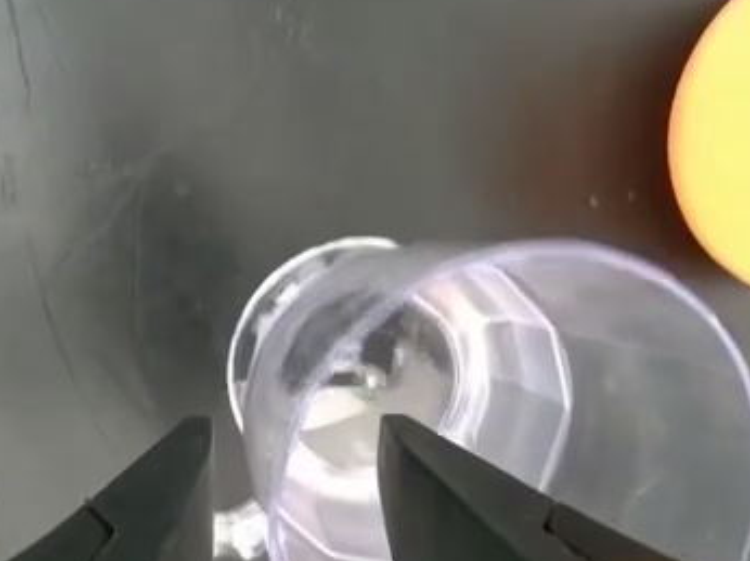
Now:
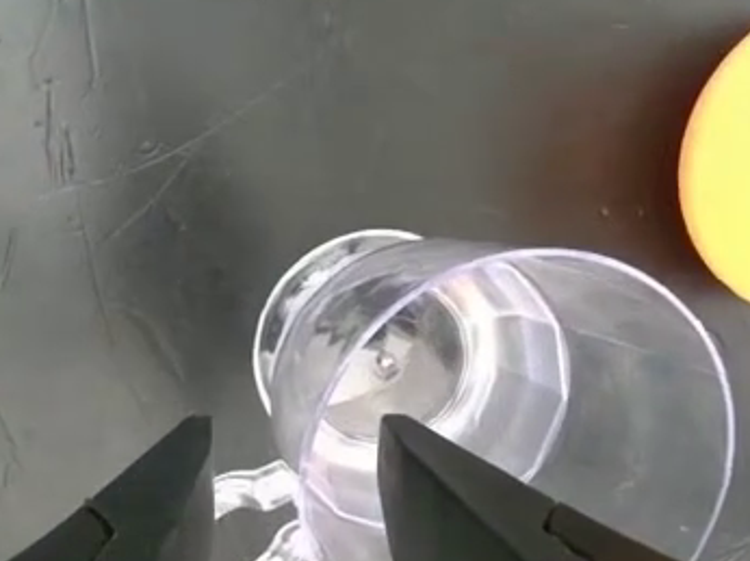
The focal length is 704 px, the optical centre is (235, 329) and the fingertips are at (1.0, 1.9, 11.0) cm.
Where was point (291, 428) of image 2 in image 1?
[268, 458]
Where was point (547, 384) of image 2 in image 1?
[547, 393]
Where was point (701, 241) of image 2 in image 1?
[699, 226]
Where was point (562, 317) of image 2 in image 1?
[556, 320]
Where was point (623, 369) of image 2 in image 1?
[627, 371]
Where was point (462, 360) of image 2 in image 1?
[453, 372]
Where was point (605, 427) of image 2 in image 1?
[614, 436]
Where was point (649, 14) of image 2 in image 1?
out of view
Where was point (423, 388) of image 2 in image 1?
[414, 405]
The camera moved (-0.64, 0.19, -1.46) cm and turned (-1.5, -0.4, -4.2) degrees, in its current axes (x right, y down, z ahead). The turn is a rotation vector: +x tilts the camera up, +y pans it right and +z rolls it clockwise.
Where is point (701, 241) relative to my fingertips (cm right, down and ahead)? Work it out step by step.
Match in image 1: (699, 226)
Lens distortion: small
Corrected for the turn = (699, 226) rotated by (1.5, 0.4, 4.2) degrees = (715, 241)
Disparity in x = 715 - 701 = 14 px
Pixels from centre = 715 - 235 = 480 px
Depth = (focal length * move right - pixels from centre * move ahead) / disparity = (704 * (-0.64) - 480 * (-1.46)) / 14 = (-450.56 - (-700.8)) / 14 = 250.24 / 14 = 17.9 cm
Right of the camera ≈ 12.0 cm
Down from the camera ≈ -2.3 cm
From the fingertips = (right, down, depth) - fingertips = (12.0, -2.3, 17.9) - (1.0, 1.9, 11.0) = (11.0, -4.2, 6.9) cm
Between the fingers? no
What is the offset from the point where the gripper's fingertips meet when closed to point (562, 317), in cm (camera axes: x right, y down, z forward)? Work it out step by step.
Match in image 1: (556, 320)
Lens distortion: small
Corrected for the turn = (556, 320) rotated by (1.5, 0.4, 4.2) degrees = (563, 325)
Disparity in y = 325 - 317 = 8 px, too small to triangulate
Depth ≈ 14.0 cm
Right of the camera = (x - centre x) * depth / focal length = (562 - 235) * 14.0 / 704 = 6.5 cm
Down from the camera = (y - centre y) * depth / focal length = (317 - 329) * 14.0 / 704 = -0.2 cm
From the fingertips = (right, down, depth) - fingertips = (6.5, -0.2, 14.0) - (1.0, 1.9, 11.0) = (5.5, -2.1, 3.0) cm
Between the fingers? no
